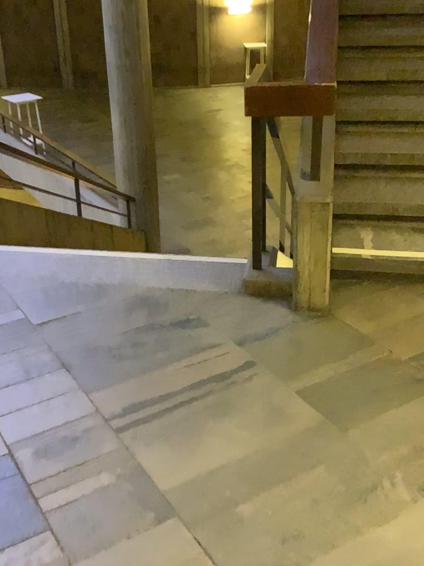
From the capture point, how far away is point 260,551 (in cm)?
182

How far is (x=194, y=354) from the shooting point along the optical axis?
2622mm

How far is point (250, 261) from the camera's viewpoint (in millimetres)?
3105

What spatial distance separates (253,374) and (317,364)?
233 mm

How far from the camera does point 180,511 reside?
6.37 ft

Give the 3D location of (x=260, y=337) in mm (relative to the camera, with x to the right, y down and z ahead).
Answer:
(185, 208, 2717)

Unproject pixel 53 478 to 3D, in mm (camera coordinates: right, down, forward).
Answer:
(-451, 553, 2056)

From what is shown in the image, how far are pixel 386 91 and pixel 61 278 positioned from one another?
2085mm

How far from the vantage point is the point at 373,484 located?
2016 mm

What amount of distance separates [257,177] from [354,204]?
67 centimetres

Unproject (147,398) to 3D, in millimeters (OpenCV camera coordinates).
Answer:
(-216, 382, 2391)

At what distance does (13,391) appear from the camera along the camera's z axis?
7.95 feet

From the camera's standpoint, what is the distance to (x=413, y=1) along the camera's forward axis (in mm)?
4408

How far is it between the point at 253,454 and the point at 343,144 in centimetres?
206

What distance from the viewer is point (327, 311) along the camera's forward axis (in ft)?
9.42

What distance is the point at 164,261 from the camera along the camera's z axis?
3338mm

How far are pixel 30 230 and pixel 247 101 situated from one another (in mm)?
1926
